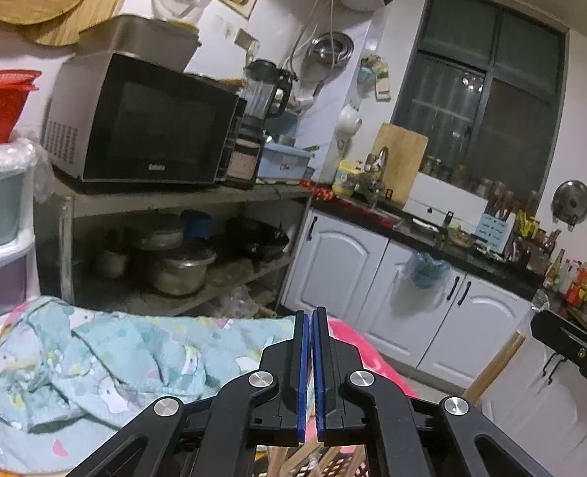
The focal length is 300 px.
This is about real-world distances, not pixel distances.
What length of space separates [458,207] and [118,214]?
5.862 feet

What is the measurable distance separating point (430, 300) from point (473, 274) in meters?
0.245

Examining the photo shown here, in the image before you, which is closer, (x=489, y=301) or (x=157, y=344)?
(x=157, y=344)

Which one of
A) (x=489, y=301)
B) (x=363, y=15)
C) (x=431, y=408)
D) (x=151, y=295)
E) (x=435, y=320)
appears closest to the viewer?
(x=431, y=408)

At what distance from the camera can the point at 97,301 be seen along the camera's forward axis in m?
0.707

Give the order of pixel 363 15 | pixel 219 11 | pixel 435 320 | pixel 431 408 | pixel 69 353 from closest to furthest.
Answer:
pixel 431 408
pixel 69 353
pixel 219 11
pixel 435 320
pixel 363 15

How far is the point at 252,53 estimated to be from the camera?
118.6 centimetres

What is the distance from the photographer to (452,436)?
0.160 ft

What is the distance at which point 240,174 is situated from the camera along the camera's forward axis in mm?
936

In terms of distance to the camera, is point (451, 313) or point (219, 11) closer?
point (219, 11)

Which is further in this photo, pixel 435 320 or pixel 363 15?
pixel 363 15

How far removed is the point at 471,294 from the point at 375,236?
544mm

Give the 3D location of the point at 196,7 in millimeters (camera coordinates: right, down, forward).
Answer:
(-329, -770, 739)

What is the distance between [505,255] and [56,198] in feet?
6.689

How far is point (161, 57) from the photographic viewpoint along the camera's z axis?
19.96 inches

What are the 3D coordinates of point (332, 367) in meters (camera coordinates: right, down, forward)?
(0.011, 0.037, 0.080)

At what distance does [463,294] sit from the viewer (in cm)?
122.2

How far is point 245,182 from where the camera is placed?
96.3 cm

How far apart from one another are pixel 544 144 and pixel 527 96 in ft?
1.179

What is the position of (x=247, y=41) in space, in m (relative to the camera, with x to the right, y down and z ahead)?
(-0.213, -0.876, 1.120)

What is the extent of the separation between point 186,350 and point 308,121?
1.547m

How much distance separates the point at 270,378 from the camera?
75mm

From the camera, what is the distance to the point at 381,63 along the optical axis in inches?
63.33
